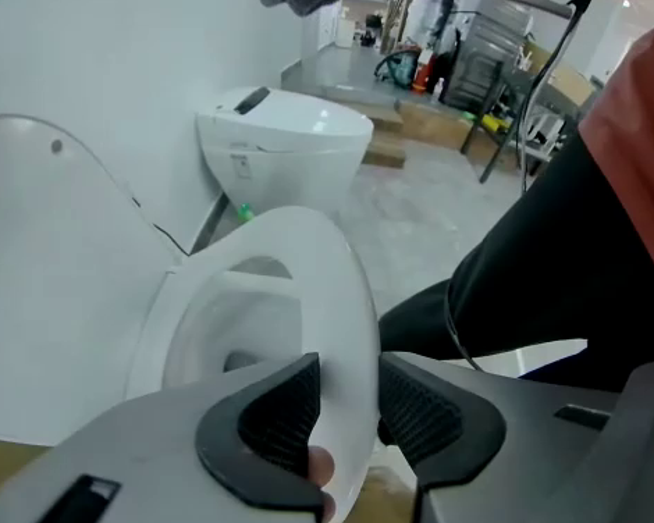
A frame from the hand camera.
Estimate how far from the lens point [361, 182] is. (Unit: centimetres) I'd say 116.8 cm.
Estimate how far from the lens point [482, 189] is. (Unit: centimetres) I'd say 124.4 cm.
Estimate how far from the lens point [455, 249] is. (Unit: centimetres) I'd say 95.1 cm.
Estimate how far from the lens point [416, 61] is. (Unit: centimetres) I'd say 132.9 cm.
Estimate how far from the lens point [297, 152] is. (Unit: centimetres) I'd say 64.0 cm.
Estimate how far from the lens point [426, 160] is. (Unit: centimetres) I'd say 136.5 cm.
